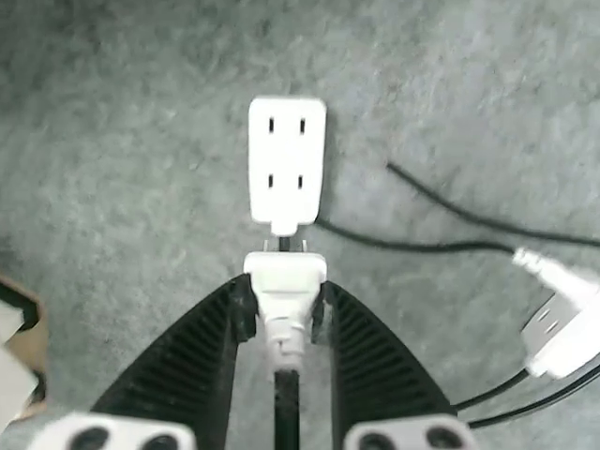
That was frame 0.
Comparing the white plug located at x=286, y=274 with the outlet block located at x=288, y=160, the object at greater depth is the outlet block.
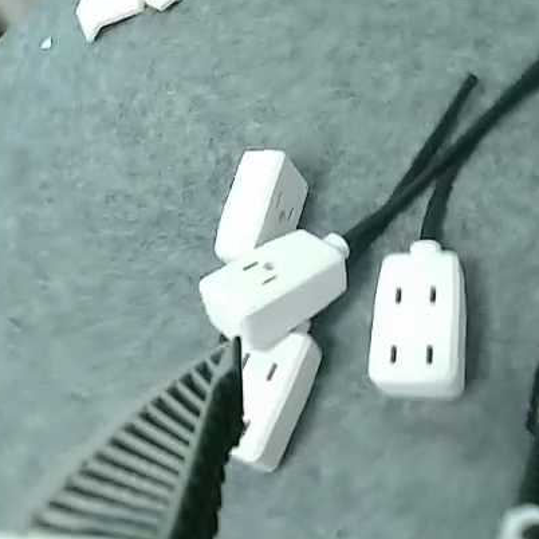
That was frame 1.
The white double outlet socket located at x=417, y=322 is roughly 2.8 centimetres across.
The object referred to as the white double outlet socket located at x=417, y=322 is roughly 5.1 centimetres long.
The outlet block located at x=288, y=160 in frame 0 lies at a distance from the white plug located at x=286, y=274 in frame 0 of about 5.5 centimetres.
